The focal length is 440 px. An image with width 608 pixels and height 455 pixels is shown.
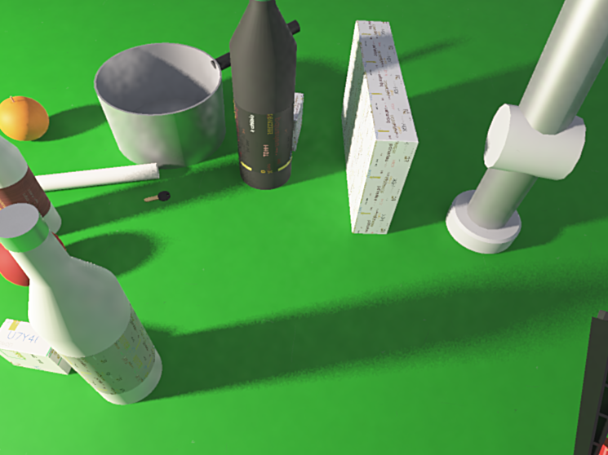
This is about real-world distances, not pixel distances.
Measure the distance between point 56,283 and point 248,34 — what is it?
0.362 m

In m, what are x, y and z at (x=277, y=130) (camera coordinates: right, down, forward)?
(-0.038, -0.140, 0.636)

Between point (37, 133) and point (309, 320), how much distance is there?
0.563 m

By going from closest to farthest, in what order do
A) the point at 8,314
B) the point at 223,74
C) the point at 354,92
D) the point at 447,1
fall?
the point at 8,314, the point at 354,92, the point at 223,74, the point at 447,1

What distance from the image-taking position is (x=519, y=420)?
527 mm

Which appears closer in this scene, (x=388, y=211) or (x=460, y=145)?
(x=388, y=211)

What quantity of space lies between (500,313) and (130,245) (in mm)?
542

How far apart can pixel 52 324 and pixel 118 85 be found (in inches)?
21.35

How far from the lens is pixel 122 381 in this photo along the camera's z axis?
0.459 meters

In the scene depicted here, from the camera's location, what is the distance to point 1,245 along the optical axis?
0.555 metres

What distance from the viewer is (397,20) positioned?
3.608ft

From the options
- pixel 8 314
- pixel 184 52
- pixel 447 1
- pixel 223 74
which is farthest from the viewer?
pixel 447 1

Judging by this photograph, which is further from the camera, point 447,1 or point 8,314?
point 447,1

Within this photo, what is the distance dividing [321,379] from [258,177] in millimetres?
330

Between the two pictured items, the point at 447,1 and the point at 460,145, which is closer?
the point at 460,145

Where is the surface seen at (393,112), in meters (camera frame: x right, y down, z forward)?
(0.116, -0.148, 0.567)

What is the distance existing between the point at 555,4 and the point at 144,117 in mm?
1170

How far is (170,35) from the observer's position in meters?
0.999

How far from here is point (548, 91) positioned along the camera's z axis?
49.7 cm

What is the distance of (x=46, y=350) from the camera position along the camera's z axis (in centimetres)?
48.5

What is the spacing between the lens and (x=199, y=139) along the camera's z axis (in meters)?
0.724

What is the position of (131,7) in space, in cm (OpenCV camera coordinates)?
(-41.7, -53.2, 106.3)

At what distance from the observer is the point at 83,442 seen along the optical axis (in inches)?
19.11
